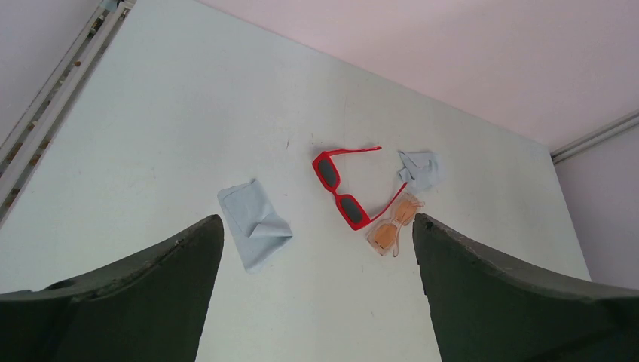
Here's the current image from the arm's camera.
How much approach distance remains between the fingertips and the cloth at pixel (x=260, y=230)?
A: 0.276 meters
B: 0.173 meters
B: 0.173 meters
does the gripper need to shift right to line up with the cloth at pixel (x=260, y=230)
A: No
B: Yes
A: No
